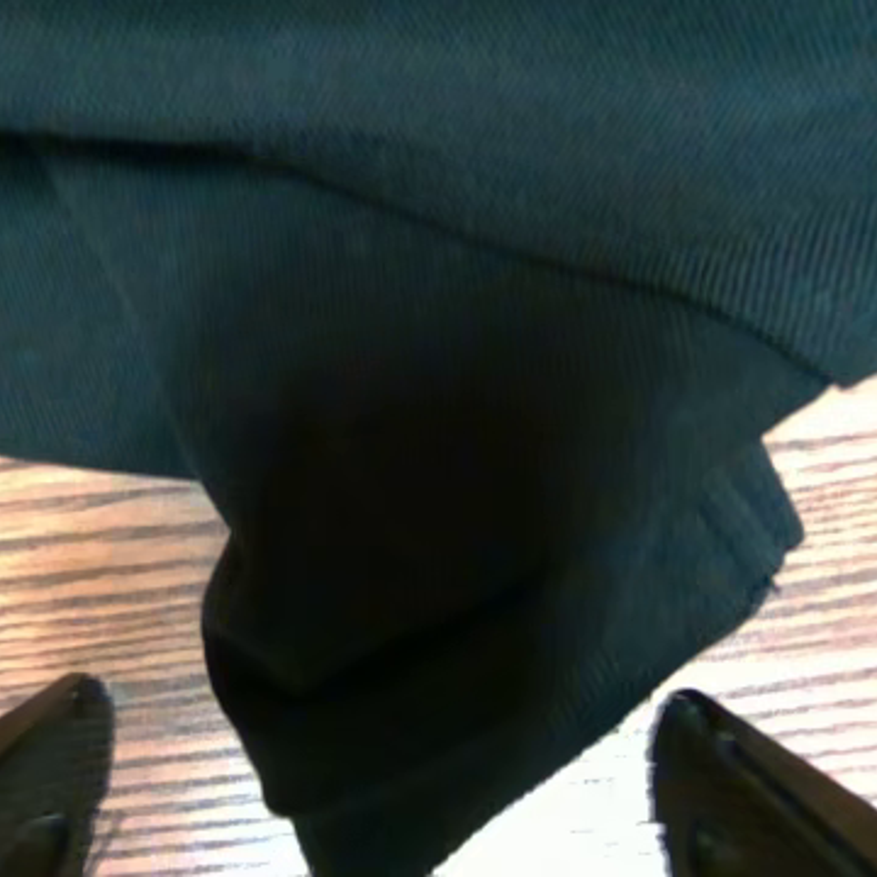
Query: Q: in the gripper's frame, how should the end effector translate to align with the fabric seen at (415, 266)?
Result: Right: 0.5 centimetres and up: 4.4 centimetres.
